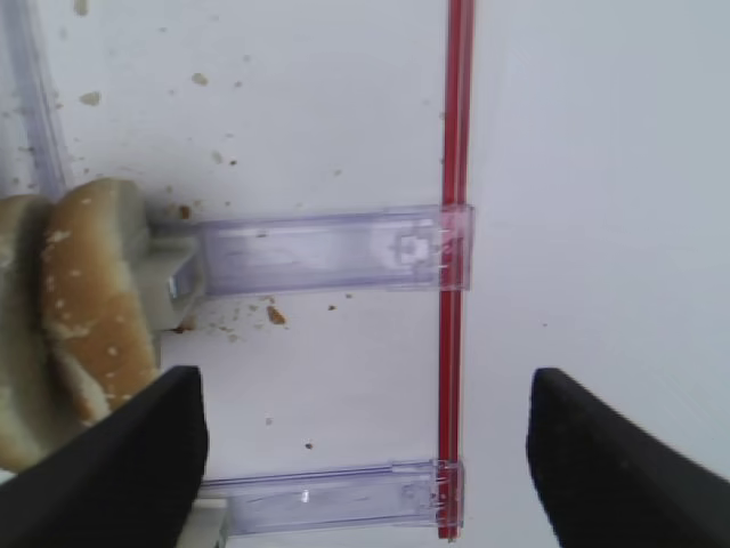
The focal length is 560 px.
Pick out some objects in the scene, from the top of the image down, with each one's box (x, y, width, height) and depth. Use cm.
- red strip: [438, 0, 36, 540]; 21.4 cm
- clear plastic strip: [0, 0, 67, 200]; 20.4 cm
- bread slice: [41, 179, 118, 245]; 16.2 cm
- bread slice: [0, 195, 81, 277]; 16.0 cm
- clear plastic strip: [194, 206, 279, 91]; 24.3 cm
- clear plastic strip: [200, 461, 263, 76]; 29.1 cm

